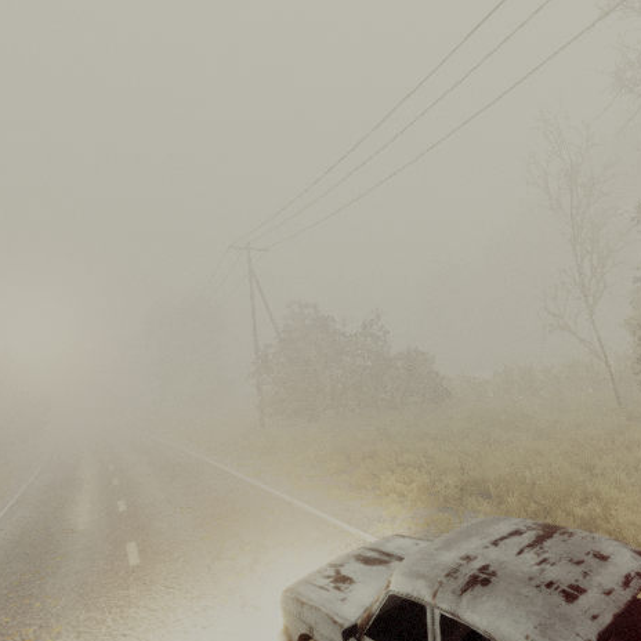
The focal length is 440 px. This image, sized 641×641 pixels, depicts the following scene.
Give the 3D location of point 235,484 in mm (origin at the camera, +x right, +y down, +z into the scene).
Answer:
(-2573, 5003, 14219)

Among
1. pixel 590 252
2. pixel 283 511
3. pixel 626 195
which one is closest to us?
pixel 283 511

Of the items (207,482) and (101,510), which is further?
(207,482)

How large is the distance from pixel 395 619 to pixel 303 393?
2272 centimetres

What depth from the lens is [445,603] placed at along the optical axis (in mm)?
2937

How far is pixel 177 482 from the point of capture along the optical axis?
51.9ft

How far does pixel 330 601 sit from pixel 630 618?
234 centimetres

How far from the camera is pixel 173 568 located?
814 centimetres

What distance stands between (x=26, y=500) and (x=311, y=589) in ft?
59.8

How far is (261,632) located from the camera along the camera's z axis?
5626 millimetres

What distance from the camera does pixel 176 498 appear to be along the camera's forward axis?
1350 centimetres

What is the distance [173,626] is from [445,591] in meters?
4.71

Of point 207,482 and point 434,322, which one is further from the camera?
point 434,322

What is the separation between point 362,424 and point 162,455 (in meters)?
10.7

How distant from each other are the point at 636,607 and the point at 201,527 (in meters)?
8.84

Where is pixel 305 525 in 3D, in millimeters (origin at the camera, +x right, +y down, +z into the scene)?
(-259, 4088, 9260)

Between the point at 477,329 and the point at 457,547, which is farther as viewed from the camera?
the point at 477,329

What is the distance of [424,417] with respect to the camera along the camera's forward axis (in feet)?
70.3

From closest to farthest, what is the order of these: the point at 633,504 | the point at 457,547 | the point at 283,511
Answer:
the point at 457,547, the point at 633,504, the point at 283,511
